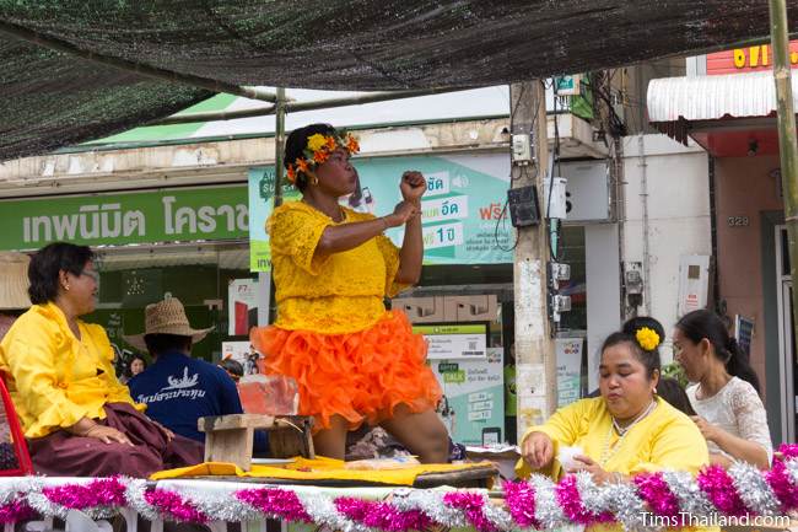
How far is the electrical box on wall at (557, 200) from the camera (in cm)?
1158.6
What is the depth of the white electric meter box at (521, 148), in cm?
1132.8
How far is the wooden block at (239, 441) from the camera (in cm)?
413.7
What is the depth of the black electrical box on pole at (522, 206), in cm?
1133.6
